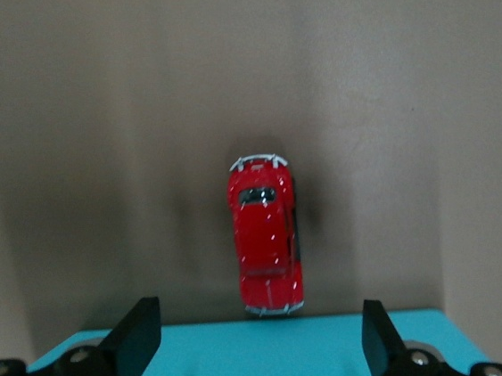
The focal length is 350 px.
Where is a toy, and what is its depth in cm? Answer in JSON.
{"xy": [260, 185], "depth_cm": 22.6}
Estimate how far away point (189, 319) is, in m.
0.273
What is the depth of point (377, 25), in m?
0.231
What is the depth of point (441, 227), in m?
0.251
